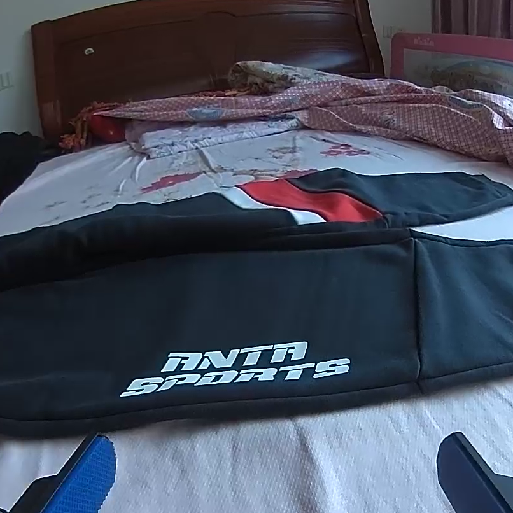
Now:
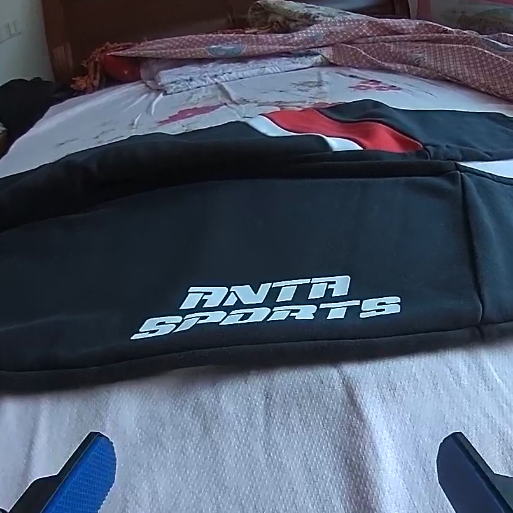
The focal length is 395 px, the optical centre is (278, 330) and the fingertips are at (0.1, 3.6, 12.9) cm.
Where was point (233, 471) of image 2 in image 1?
[206, 506]
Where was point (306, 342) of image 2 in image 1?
[267, 399]
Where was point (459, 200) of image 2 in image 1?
[411, 266]
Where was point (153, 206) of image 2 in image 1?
[138, 277]
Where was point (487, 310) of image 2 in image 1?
[425, 367]
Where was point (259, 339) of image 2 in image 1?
[227, 397]
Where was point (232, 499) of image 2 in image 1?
out of view
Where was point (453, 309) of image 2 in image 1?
[395, 367]
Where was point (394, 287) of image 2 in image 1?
[345, 350]
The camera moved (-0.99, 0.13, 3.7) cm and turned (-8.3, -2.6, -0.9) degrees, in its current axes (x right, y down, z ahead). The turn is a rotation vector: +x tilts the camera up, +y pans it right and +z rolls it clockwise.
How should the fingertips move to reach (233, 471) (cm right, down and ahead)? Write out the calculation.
In image 1: (206, 506)
Lens distortion: too large to triangulate
Depth by eye ≈ 15.4 cm
Right of the camera ≈ -1.8 cm
Down from the camera ≈ 5.8 cm
Offset = (right, down, depth) − fingertips = (-1.8, 5.8, 15.4) − (0.1, 3.6, 12.9) = (-1.9, 2.2, 2.5) cm
Between the fingers? no
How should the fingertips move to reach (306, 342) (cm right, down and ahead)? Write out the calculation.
In image 1: (267, 399)
Lens distortion: small
Without the rotation = (267, 399) rotated by (8.3, 2.6, 0.9) degrees = (284, 341)
Disparity in x = 284 − 306 = -22 px
Pixels from centre = 284 − 278 = 6 px
Depth = (focal length × move right − pixels from centre × move ahead) / disparity = (395 × (-0.99) − 6 × 3.7) / (-22) = (-391.05 − 22.2) / (-22) = -413.25 / (-22) = 18.8 cm
Right of the camera = (x − centre x) × depth / focal length = (306 − 278) × 18.8 / 395 = 1.3 cm
Down from the camera = (y − centre y) × depth / focal length = (342 − 330) × 18.8 / 395 = 0.6 cm
Offset = (right, down, depth) − fingertips = (1.3, 0.6, 18.8) − (0.1, 3.6, 12.9) = (1.2, -3.0, 5.9) cm
Between the fingers? no
